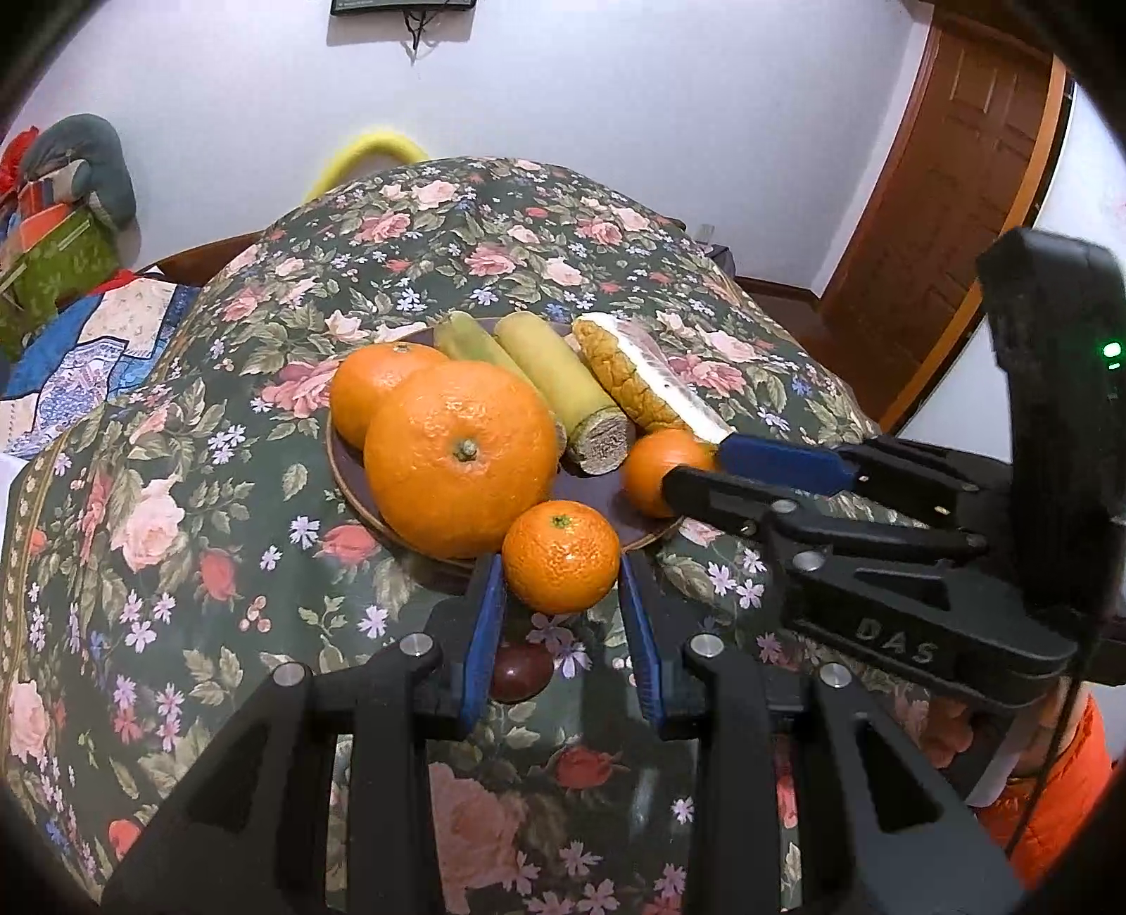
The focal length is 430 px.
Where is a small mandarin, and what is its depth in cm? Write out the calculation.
Location: (561, 555)
Edges: (505, 566), (621, 546)
Apparent span = √((621 - 505)² + (566 - 546)²) = 118 px
True span ≈ 3.2 cm
Depth = focal length × true span / apparent span = 430 × 3.2 / 118 = 11.7 cm
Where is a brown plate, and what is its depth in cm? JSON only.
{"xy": [351, 485], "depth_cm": 16.3}
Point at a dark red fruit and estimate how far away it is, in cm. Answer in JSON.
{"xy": [519, 671], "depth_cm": 13.1}
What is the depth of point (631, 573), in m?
0.108
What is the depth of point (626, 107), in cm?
107.5
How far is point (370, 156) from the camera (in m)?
0.959
